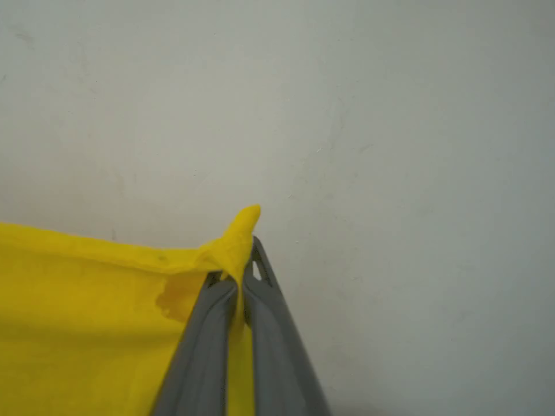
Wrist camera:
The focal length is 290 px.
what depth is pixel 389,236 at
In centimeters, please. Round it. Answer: approximately 36 cm
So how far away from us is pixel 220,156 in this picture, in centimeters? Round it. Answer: approximately 31 cm
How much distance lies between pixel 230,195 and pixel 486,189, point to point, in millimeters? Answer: approximately 289 mm
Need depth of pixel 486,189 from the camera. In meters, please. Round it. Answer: approximately 0.34 m
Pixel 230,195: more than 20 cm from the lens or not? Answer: yes
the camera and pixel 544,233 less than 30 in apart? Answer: yes
